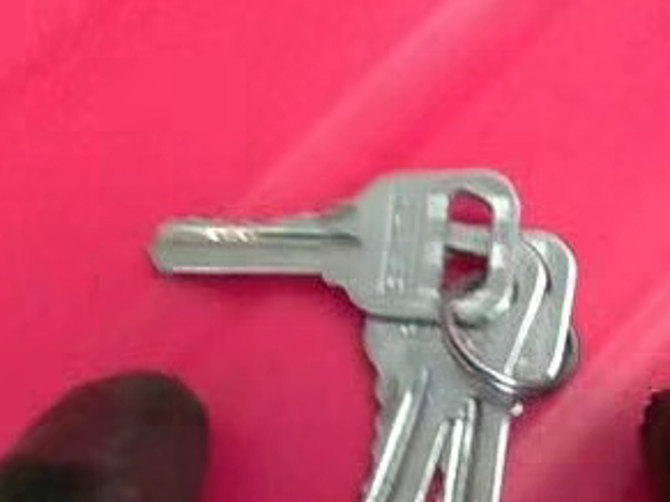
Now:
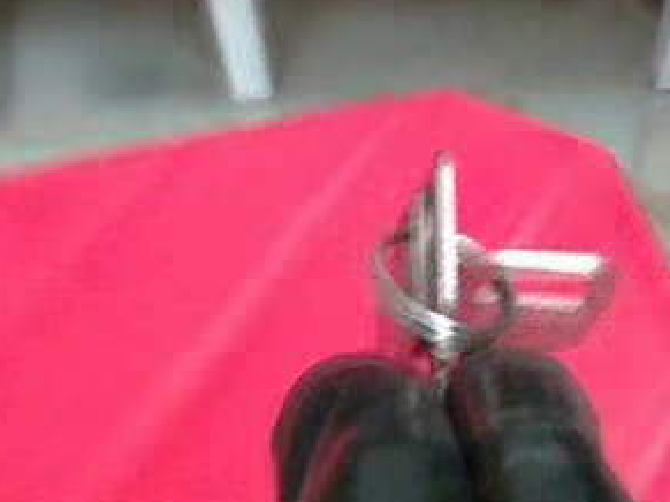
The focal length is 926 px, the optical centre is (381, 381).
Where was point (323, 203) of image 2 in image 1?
out of view
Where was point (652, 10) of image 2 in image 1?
out of view
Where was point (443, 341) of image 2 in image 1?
out of view
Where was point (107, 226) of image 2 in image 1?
out of view
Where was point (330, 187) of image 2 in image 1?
out of view
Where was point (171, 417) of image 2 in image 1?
out of view
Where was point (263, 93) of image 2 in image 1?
out of view
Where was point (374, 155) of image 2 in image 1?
out of view
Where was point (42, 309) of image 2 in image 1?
out of view
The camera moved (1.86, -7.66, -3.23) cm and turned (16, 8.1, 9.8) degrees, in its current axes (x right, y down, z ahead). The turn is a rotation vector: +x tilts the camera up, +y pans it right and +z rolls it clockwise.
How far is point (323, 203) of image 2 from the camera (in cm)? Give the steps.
In image 1: out of view, so can't triangulate
Depth by eye: about 23.3 cm
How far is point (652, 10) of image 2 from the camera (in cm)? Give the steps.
In image 1: out of view, so can't triangulate
Depth by eye: about 91.2 cm
